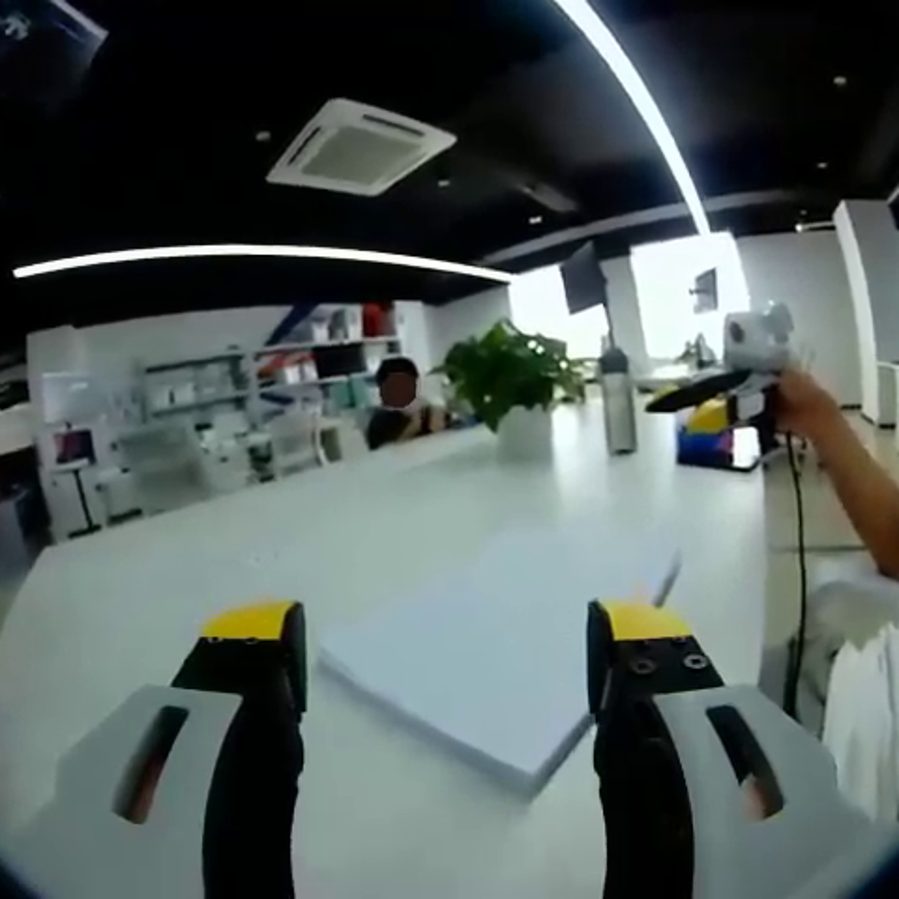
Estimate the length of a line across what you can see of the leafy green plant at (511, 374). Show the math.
True size ~ 26.9 cm
Edges: (463, 400), (565, 347)
Size in pixels = sqrt((565 - 463)**2 + (400 - 347)**2) = 115 px
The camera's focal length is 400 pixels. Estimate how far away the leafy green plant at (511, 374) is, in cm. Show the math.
Distance = focal length * true size / size in pixels = 400 * 26.9 / 115 = 93.6 cm
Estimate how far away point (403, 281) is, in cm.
635.9
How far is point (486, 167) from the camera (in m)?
3.091
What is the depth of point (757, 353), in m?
0.294
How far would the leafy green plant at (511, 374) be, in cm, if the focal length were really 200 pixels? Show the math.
Distance = focal length * true size / size in pixels = 200 * 26.9 / 115 = 46.8 cm
